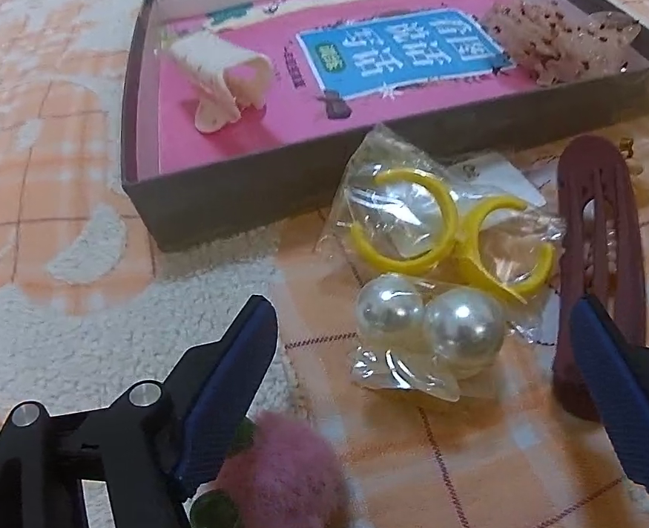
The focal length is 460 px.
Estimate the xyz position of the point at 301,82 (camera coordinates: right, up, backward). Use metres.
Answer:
(-0.015, 0.100, -0.242)

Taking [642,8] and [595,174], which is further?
[642,8]

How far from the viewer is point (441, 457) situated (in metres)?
0.125

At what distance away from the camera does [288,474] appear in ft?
0.334

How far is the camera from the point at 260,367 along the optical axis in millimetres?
110

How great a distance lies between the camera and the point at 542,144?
0.201 metres

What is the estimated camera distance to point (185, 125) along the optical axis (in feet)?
0.748

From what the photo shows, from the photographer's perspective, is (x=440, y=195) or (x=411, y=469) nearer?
(x=411, y=469)

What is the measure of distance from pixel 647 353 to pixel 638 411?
16 mm

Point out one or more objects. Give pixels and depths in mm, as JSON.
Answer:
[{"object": "cream clip", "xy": [221, 72], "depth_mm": 190}, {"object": "pearl packet", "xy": [429, 332], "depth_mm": 121}, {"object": "pink pompom", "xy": [280, 488], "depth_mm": 99}]

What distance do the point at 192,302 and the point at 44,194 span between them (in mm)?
116

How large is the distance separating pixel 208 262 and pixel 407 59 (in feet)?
0.542

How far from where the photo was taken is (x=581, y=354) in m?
0.096

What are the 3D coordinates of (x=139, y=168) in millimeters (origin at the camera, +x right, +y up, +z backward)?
(-79, 36, -178)

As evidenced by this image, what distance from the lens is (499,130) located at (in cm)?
18.2

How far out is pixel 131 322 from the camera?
16.2cm

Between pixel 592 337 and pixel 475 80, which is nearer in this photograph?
pixel 592 337

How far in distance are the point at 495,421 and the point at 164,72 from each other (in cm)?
26.3
